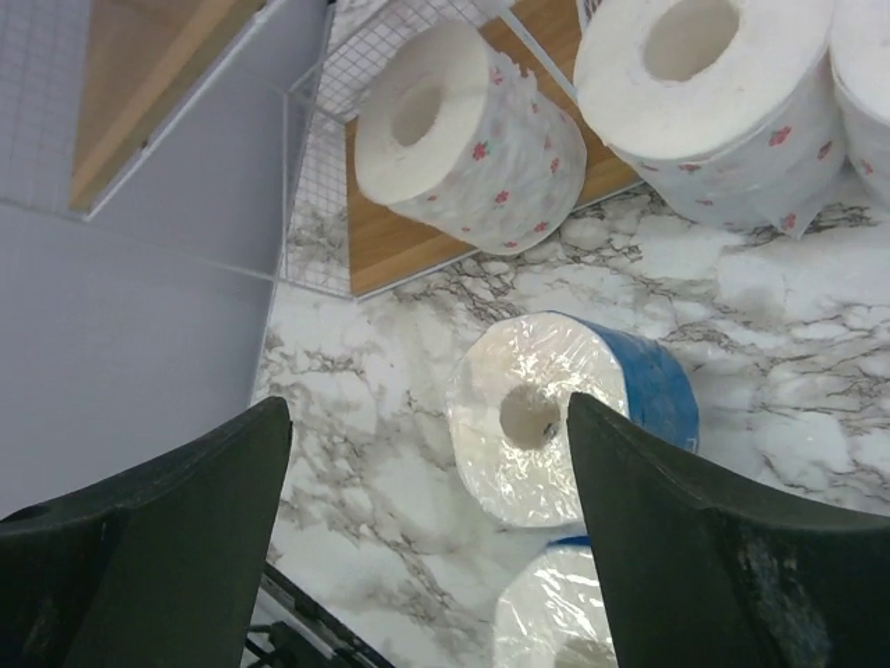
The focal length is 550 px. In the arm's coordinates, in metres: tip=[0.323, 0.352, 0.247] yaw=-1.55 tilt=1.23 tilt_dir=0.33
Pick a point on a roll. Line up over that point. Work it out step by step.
Roll: at (465, 149)
Where the gripper would land: (695, 440)
Error right in the picture ≈ -0.061 m
Error up in the picture ≈ 0.152 m
Picture right, in the arm's axes = (cos(yaw), sin(yaw)) = (cos(-1.55), sin(-1.55)) = (0.021, -1.000)
Picture up, in the arm's axes = (-sin(yaw), cos(yaw)) = (1.000, 0.021)
Move = error right · picture right + error up · picture up = -0.061 · (0.021, -1.000) + 0.152 · (1.000, 0.021) = (0.151, 0.064) m
Goal = tip + move = (0.323, 0.352) + (0.151, 0.064) = (0.474, 0.416) m
Length of the move = √(0.151² + 0.064²) = 0.164 m
Lined up already (within 0.02 m)? 0.164 ≥ 0.02, so no
